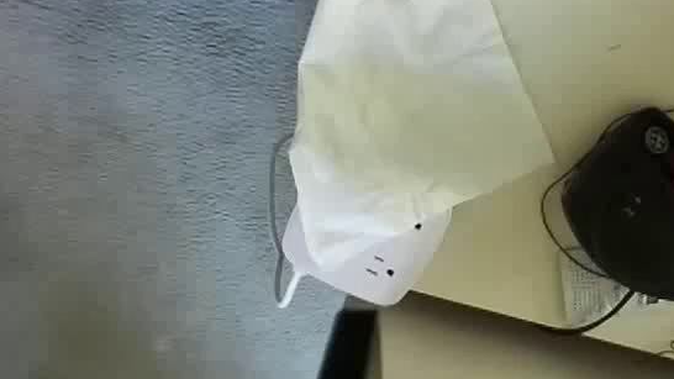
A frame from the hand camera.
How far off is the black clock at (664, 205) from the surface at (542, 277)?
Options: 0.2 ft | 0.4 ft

0.4 ft

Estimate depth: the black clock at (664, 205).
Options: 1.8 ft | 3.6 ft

1.8 ft

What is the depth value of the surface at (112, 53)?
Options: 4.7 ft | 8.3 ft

4.7 ft

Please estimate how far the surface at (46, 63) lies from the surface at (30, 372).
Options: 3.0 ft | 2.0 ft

2.0 ft

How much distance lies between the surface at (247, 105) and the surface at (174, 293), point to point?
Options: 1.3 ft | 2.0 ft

1.3 ft

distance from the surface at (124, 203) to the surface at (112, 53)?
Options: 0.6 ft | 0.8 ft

0.8 ft

